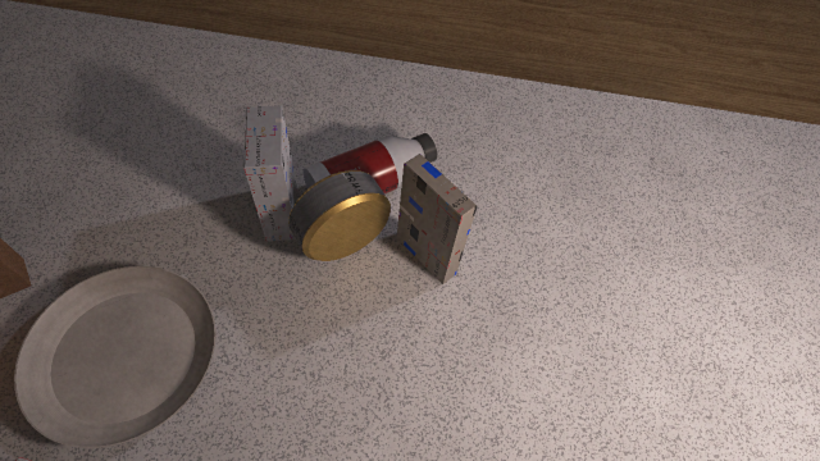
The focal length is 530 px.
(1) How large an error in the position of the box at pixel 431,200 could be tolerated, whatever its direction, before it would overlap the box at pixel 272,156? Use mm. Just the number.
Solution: 92
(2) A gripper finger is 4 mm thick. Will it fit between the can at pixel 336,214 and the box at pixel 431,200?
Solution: yes
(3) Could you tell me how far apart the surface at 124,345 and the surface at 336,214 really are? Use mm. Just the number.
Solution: 200
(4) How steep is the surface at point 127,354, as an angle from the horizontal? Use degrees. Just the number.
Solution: 0
